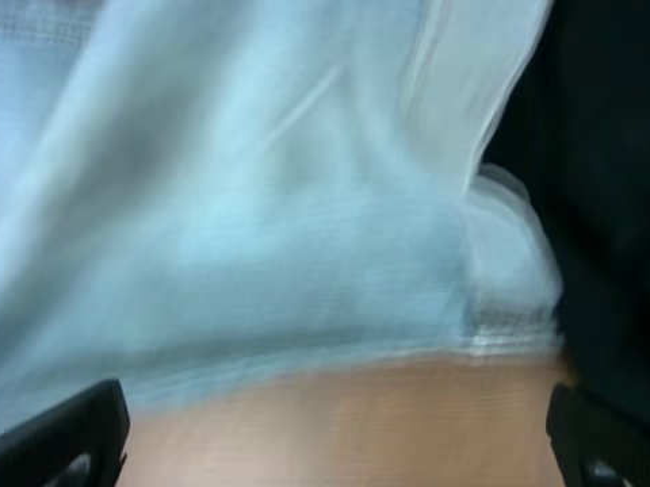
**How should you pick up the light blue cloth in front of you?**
Pinch a raised fold gently between your fingers and lift slowly so it doesn't slip or snag.

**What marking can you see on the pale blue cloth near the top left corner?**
Lines of stitching

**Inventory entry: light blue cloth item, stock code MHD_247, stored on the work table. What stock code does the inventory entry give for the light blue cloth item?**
MHD_247

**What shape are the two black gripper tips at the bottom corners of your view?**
Tapered, roughly wedge-shaped

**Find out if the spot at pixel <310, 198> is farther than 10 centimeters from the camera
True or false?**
True.

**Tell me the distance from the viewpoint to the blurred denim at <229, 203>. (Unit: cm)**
20.7 centimeters.

